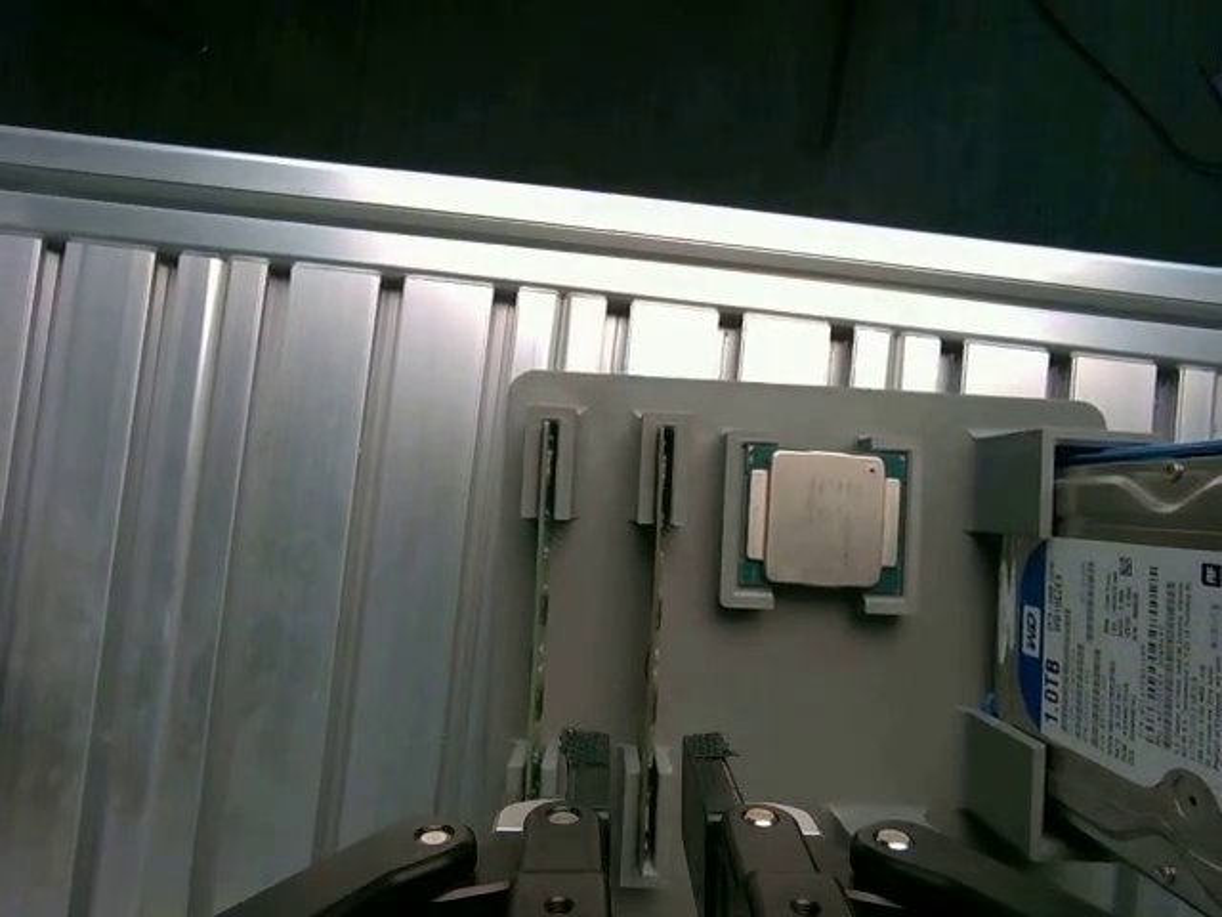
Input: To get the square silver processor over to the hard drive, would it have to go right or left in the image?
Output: Right.
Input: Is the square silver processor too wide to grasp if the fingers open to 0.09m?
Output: No.
